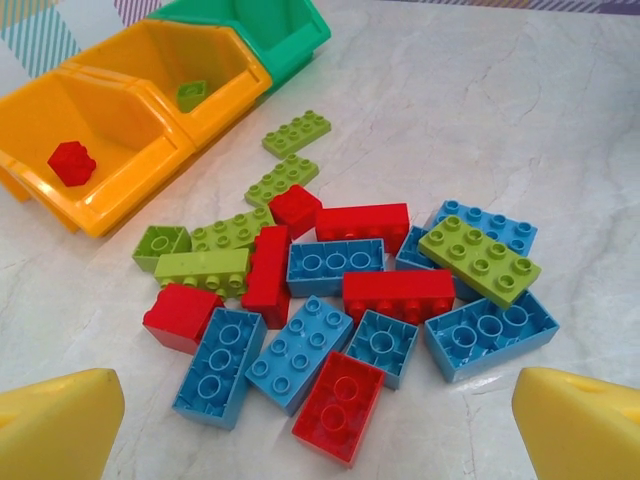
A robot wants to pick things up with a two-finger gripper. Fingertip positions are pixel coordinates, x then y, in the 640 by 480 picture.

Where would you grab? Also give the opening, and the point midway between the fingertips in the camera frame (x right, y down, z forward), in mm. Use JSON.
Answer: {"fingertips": [[52, 187], [105, 158]], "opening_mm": 57, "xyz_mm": [-237, -69, 392]}

